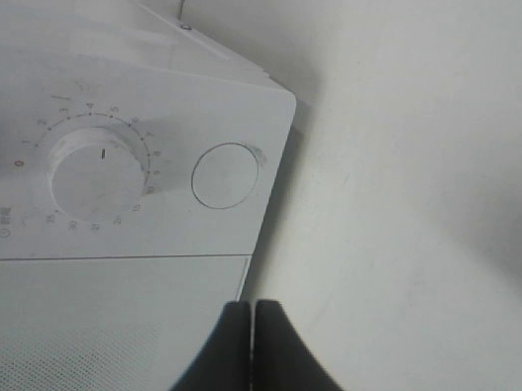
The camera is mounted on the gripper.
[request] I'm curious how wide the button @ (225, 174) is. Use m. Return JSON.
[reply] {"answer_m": 0.035}
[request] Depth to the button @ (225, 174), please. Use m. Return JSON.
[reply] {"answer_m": 0.241}
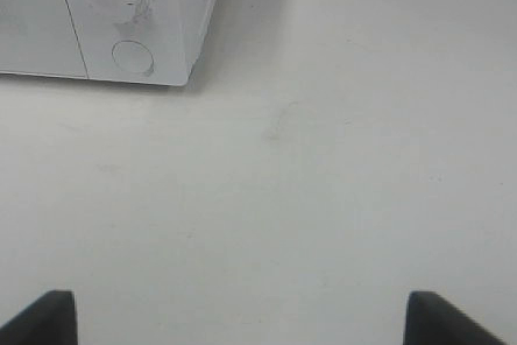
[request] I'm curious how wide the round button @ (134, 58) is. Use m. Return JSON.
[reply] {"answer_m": 0.037}
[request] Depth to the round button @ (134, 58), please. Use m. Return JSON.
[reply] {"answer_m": 0.511}
